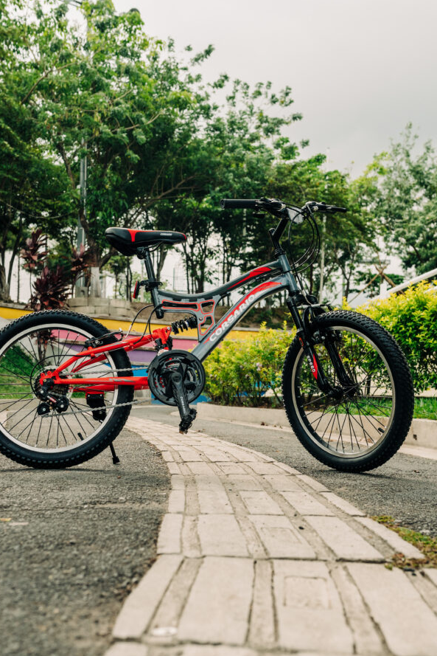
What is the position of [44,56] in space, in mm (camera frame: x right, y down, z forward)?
(-6226, -9667, 21463)

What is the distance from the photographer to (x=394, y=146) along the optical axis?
115ft

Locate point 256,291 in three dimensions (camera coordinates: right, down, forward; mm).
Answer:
(240, -233, 3813)

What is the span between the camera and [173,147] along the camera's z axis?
24.6m

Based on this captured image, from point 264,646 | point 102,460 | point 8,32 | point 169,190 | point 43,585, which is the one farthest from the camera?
point 169,190

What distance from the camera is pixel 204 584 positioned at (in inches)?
58.9

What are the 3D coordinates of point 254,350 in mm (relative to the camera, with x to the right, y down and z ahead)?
(573, 358, 9424)

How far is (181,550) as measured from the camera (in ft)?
5.82

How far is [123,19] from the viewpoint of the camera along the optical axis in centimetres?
2125

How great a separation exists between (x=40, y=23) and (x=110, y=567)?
77.0 feet

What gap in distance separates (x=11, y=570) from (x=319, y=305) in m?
2.58

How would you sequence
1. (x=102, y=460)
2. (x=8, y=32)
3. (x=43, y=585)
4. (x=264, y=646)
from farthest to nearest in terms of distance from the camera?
(x=8, y=32) > (x=102, y=460) > (x=43, y=585) > (x=264, y=646)

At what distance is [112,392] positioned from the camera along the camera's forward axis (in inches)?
136

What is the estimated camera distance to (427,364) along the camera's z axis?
7181 mm

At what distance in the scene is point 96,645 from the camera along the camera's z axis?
118 centimetres

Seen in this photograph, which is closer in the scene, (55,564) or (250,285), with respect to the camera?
(55,564)

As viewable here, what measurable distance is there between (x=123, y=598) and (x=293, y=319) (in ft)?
8.49

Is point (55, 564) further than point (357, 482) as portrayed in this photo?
No

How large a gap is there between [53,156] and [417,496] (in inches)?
998

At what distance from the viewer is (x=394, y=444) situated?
3.32 meters

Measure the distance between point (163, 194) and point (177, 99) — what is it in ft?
15.1

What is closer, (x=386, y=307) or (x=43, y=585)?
(x=43, y=585)

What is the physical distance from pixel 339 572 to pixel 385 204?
109 ft
